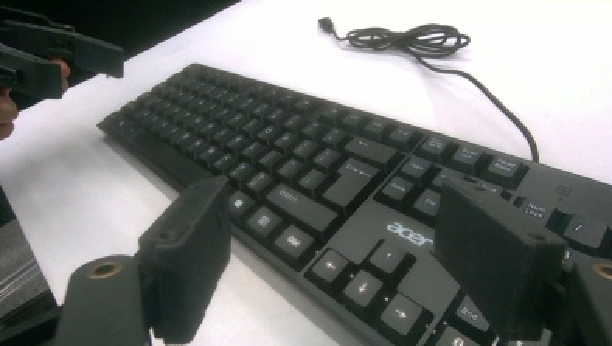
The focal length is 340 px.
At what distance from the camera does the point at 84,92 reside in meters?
0.448

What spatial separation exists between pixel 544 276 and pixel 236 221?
159mm

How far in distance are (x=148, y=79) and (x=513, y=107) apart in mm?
408

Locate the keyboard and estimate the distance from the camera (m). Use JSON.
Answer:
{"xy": [300, 152], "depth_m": 0.223}

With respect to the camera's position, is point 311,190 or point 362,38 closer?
point 311,190

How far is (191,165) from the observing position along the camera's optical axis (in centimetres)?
24.4

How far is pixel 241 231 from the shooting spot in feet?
0.635

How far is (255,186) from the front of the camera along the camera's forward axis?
21.0 cm

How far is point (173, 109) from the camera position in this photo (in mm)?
313

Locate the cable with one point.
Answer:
(415,42)

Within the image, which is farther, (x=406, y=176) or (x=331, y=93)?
(x=331, y=93)

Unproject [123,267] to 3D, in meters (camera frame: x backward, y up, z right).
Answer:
(-0.065, -0.019, -0.036)

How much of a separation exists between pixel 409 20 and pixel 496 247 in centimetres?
38.8

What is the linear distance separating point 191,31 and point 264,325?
1.695 feet

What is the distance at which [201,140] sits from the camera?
10.32 inches

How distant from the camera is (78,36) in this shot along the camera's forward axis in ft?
0.873

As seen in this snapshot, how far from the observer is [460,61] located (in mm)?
306

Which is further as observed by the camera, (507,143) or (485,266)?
(507,143)

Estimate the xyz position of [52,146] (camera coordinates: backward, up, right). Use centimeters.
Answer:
(-35.3, 2.8, -27.0)
